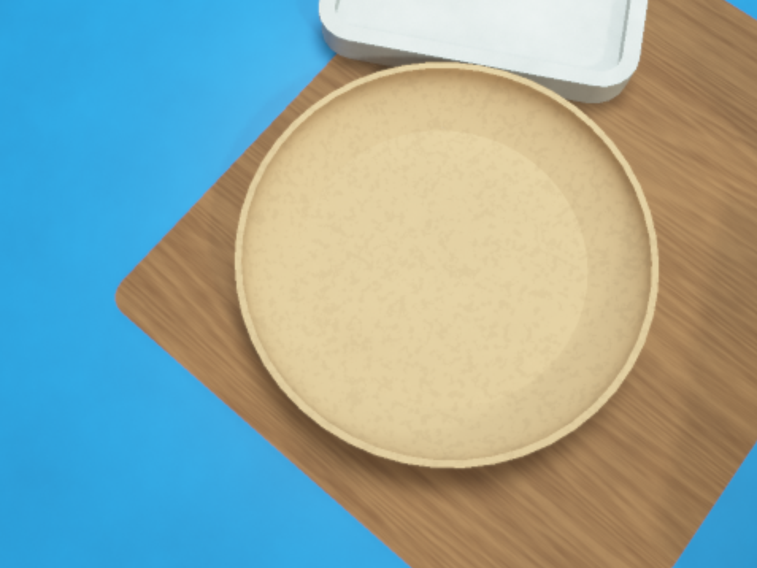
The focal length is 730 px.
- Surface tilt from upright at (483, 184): 90 degrees
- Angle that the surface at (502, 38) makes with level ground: 0 degrees
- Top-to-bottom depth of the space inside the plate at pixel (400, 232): 2.3cm
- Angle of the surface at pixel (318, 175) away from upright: 61 degrees
